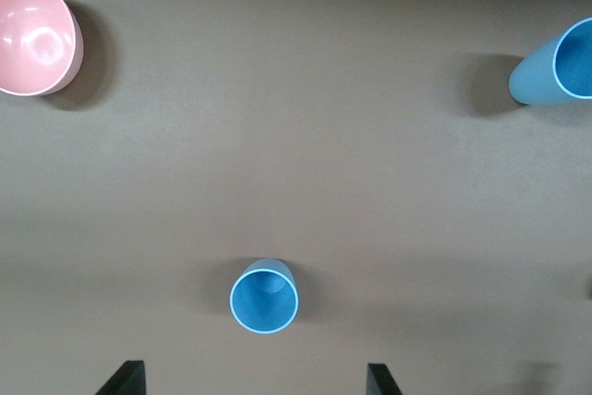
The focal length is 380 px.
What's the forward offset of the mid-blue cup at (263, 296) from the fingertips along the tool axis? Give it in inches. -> 14.0
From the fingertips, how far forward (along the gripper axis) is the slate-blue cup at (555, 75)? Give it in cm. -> 24.3
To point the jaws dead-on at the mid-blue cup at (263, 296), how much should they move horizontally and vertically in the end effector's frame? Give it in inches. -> 0.6 to the left, 2.6 down
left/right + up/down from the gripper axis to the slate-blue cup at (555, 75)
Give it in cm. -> 29.3 to the right, 19.8 up
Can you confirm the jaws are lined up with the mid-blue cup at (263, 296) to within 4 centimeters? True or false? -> False.
